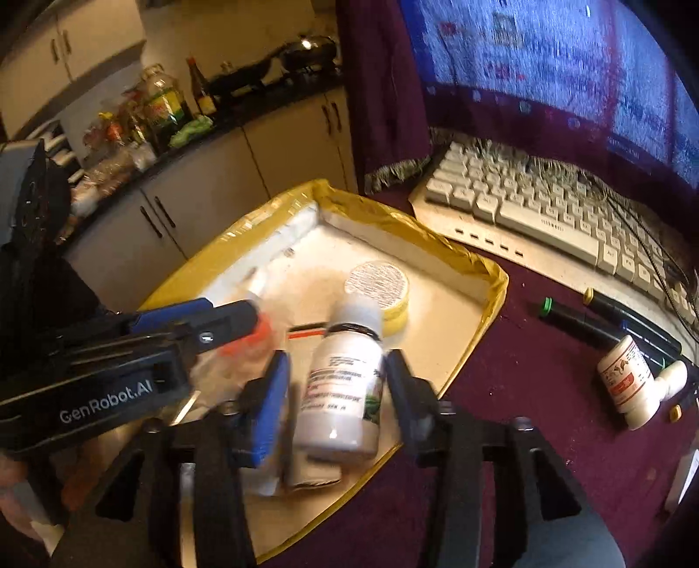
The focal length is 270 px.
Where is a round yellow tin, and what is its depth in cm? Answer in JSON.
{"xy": [385, 291], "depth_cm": 15.8}
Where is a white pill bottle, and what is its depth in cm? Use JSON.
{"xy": [343, 380], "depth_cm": 10.0}
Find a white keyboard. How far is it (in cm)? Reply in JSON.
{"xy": [546, 214], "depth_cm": 18.4}
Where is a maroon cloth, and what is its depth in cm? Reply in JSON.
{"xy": [542, 389], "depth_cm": 12.3}
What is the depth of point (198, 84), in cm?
62.2
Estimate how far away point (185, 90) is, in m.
0.636
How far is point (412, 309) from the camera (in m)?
0.182
